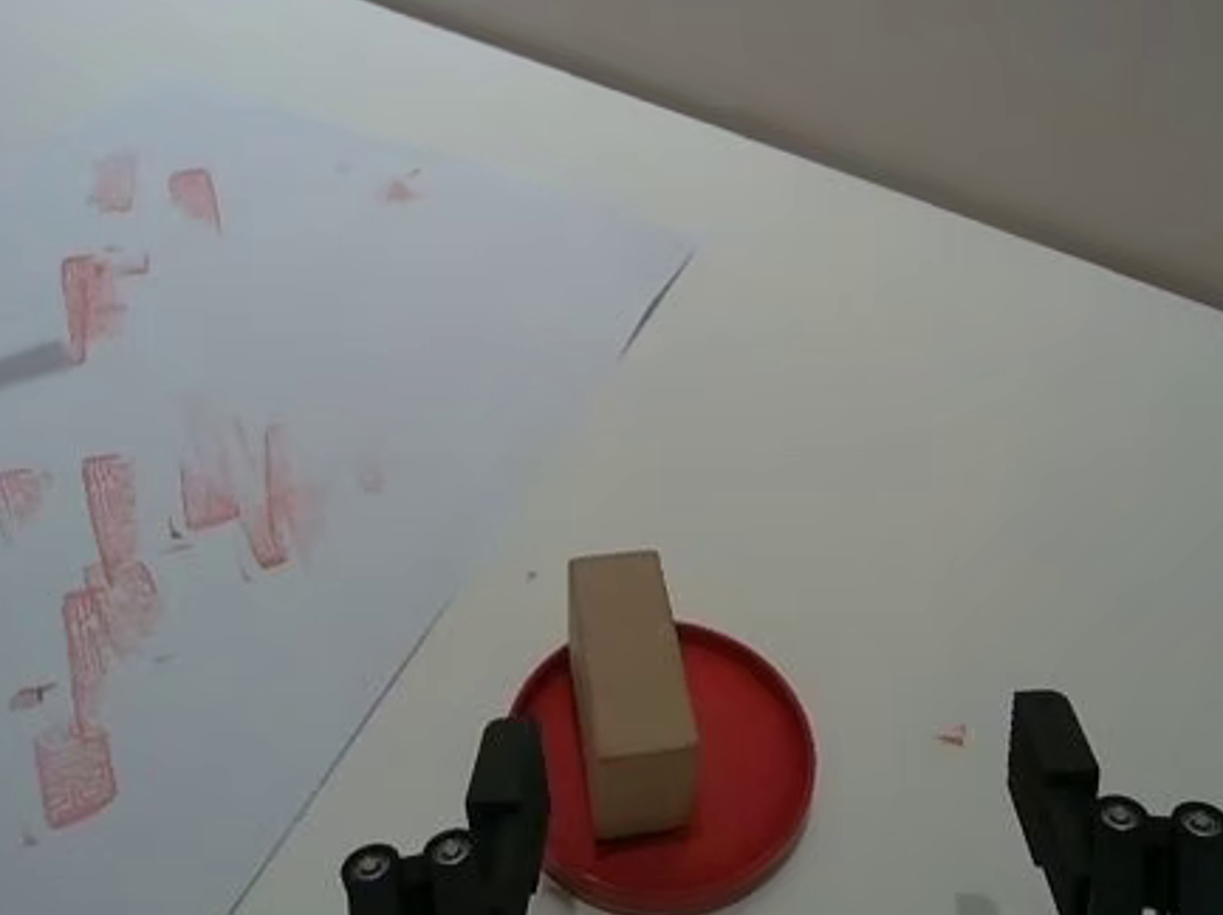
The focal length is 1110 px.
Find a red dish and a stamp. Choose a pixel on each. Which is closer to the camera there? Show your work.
Red dish: at (749, 772), depth ≈ 23.6 cm
Stamp: at (631, 690), depth ≈ 20.4 cm
Depths: 20.4 < 23.6
Closer: stamp
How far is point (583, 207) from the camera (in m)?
0.36
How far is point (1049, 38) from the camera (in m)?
0.39
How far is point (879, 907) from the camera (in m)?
0.23
